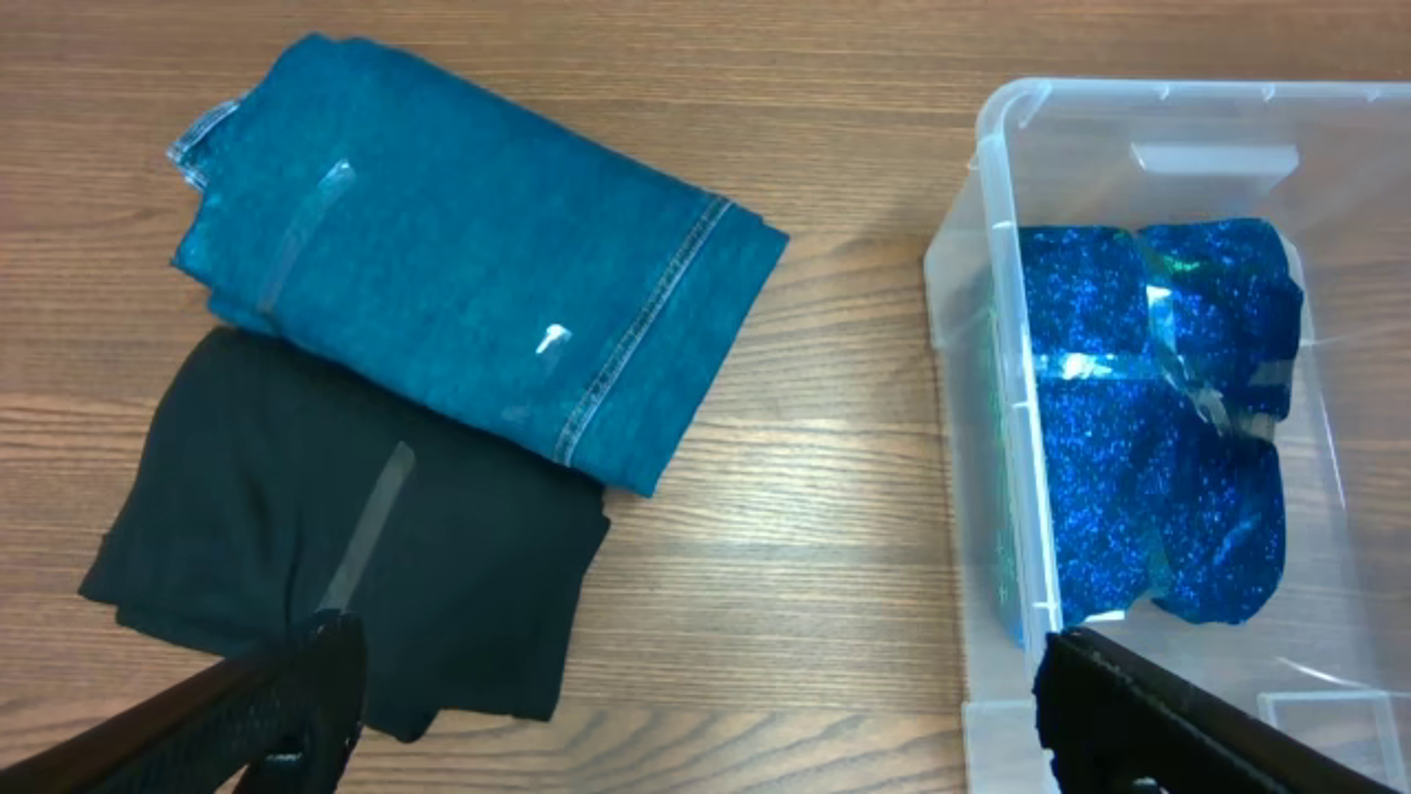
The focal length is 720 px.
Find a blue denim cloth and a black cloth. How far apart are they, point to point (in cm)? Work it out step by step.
Blue denim cloth: at (424, 234), depth ≈ 38.2 cm
Black cloth: at (276, 437), depth ≈ 37.1 cm
Gap in the image plane ≈ 13.0 cm
Depth gap = 38.2 − 37.1 = 1.1 cm
Straight-line distance = √(gap in the image plane² + depth gap²) = √(13.0² + 1.1²) = 13.0 cm
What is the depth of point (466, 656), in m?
0.359
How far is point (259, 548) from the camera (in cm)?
35.9
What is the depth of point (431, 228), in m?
0.383
